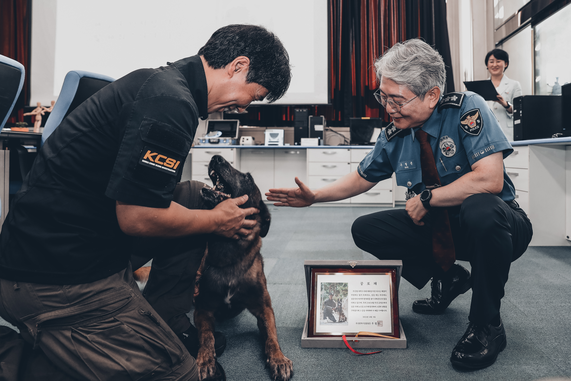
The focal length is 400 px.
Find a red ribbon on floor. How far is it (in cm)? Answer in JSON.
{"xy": [356, 351], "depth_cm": 108.2}
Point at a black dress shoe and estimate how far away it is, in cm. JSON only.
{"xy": [444, 290], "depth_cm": 129.2}
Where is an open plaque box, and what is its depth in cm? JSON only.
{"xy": [353, 303], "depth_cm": 113.3}
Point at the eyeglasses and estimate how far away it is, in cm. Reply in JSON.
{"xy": [390, 102], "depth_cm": 118.6}
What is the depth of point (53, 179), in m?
0.780
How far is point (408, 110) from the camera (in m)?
1.169
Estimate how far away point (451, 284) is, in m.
1.287
